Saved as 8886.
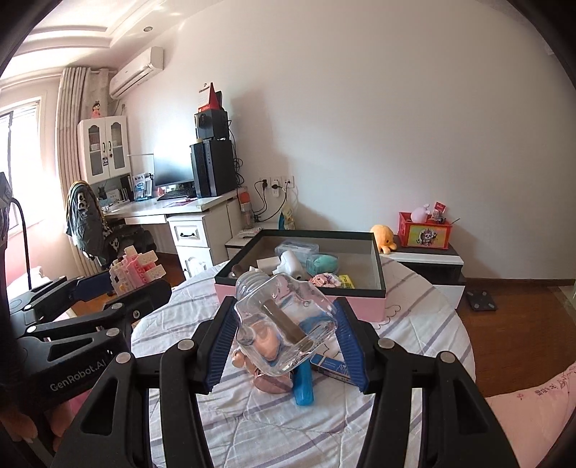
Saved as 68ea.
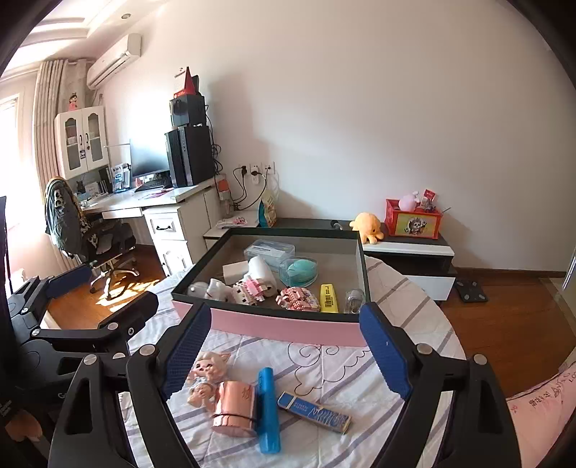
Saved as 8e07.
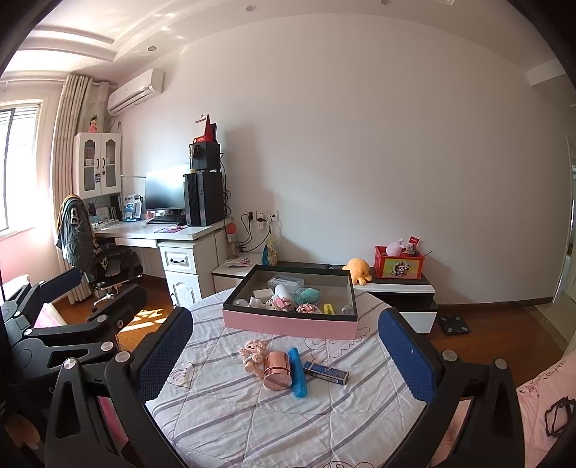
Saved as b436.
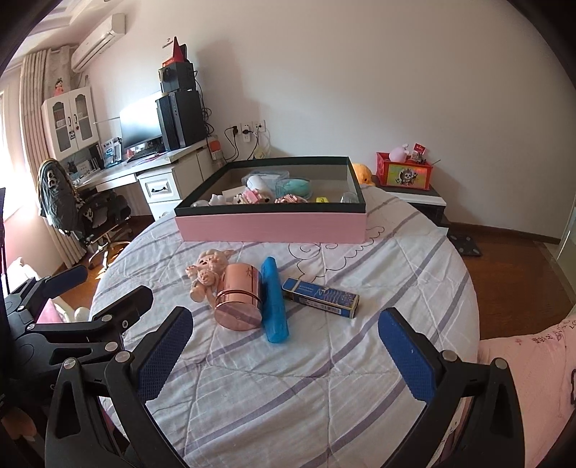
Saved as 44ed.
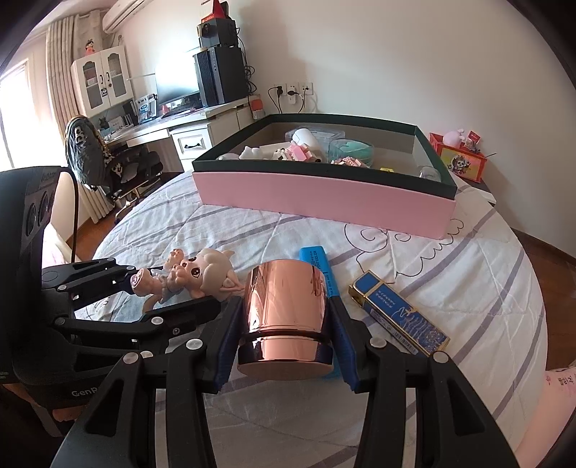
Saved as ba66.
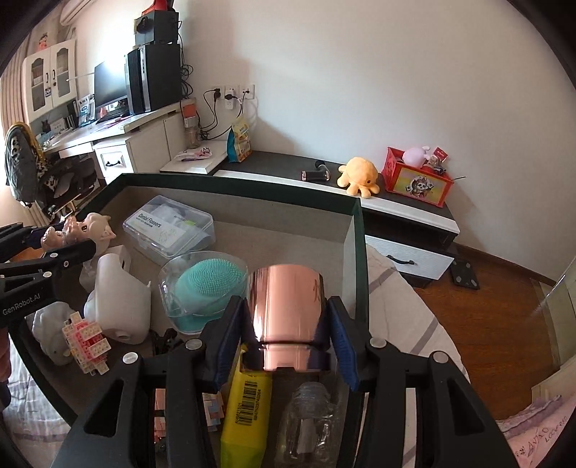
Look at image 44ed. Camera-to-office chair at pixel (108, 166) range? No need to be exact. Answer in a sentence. The office chair at pixel (108, 166) is at a depth of 1.16 m.
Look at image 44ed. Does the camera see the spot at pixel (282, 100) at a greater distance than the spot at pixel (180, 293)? yes
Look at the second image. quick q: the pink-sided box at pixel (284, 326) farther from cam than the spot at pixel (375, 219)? no
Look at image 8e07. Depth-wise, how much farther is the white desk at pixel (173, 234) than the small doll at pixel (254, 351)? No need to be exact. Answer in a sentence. The camera's distance to the white desk at pixel (173, 234) is greater than its distance to the small doll at pixel (254, 351) by 0.92 m.
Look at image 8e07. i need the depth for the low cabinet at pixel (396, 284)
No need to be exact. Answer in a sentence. The range from the camera to the low cabinet at pixel (396, 284) is 1.26 m.
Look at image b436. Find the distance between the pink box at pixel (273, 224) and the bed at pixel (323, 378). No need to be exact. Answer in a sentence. The distance from the pink box at pixel (273, 224) to the bed at pixel (323, 378) is 0.20 m.
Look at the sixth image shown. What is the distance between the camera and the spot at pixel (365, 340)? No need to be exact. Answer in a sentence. From where the picture was taken, the spot at pixel (365, 340) is about 0.08 m away.
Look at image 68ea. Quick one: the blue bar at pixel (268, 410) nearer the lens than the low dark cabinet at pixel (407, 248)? yes
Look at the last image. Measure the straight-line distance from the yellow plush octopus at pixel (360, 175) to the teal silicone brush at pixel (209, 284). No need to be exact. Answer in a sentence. The distance from the yellow plush octopus at pixel (360, 175) to the teal silicone brush at pixel (209, 284) is 0.86 m.
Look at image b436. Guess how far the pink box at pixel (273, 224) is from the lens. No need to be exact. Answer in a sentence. The pink box at pixel (273, 224) appears at a camera distance of 0.30 m.
